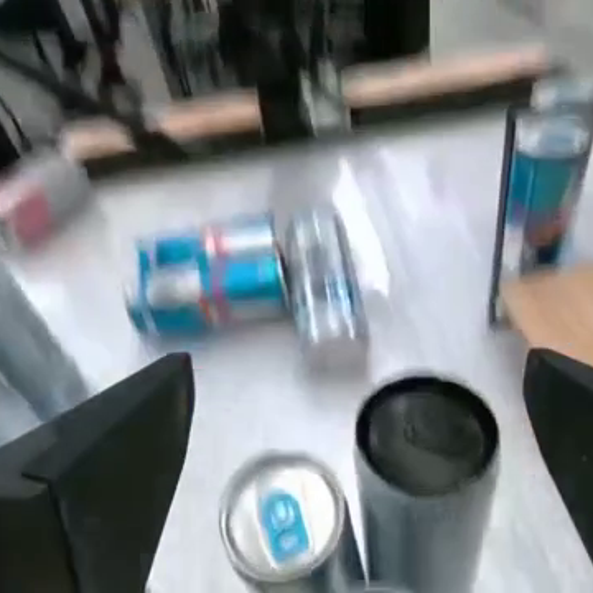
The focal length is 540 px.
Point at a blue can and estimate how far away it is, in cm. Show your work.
Pixel: (206, 294)
Endpoints: (134, 291), (285, 295)
Size in pixels = sqrt((285 - 134)^2 + (295 - 291)^2) = 151 px
Real size: about 12.9 cm
Depth = focal length * real size / size in pixels = 540 * 12.9 / 151 = 46.1 cm
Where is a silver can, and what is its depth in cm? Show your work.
Pixel: (287, 534)
Endpoints: (225, 542), (348, 513)
Size in pixels = sqrt((348 - 225)^2 + (542 - 513)^2) = 126 px
Real size: about 5.1 cm
Depth = focal length * real size / size in pixels = 540 * 5.1 / 126 = 21.9 cm
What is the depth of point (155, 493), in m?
0.086
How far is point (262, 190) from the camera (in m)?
0.647
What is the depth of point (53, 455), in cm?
6.4
